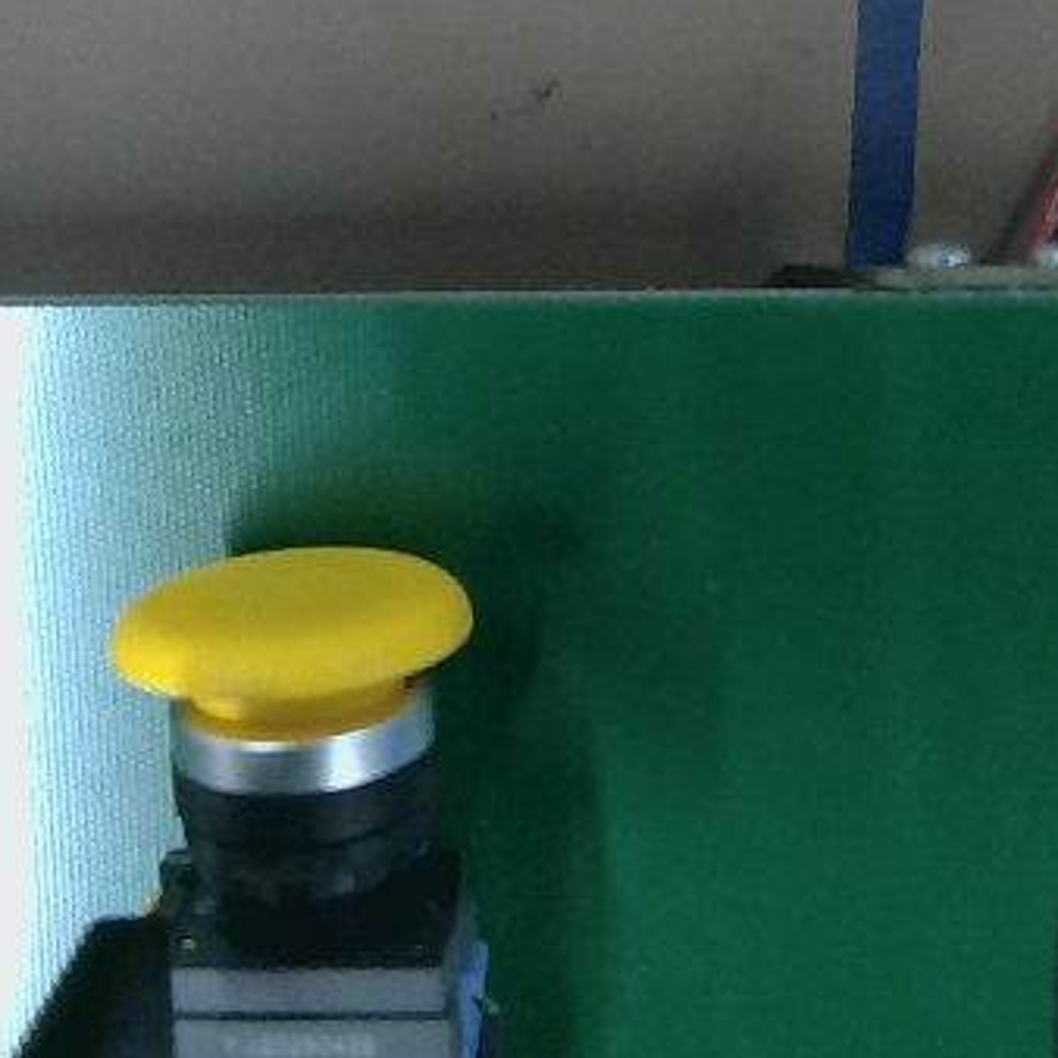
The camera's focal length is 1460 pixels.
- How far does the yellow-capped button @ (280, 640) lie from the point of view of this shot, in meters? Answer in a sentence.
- I'd say 0.151 m.
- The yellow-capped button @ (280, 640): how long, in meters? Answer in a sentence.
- My estimate is 0.037 m.
